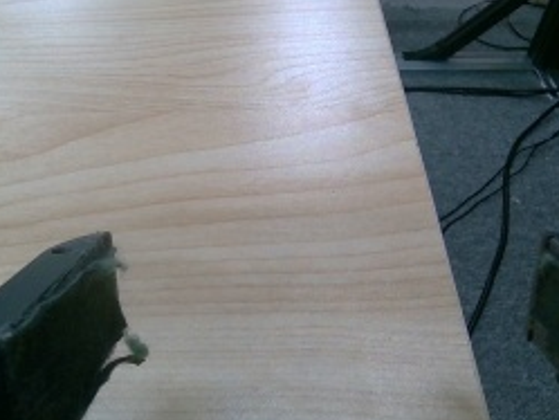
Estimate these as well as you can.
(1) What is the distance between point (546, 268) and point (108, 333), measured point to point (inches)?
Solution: ~3.2 inches
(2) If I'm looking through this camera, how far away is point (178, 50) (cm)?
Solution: Point (178, 50) sits about 20.6 centimetres away.
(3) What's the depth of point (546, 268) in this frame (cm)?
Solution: I'd say 8.8 centimetres.
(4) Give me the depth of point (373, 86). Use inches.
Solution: Roughly 7.4 inches.
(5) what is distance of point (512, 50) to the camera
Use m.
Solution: The depth is 1.512 metres.
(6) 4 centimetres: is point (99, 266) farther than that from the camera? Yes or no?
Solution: yes
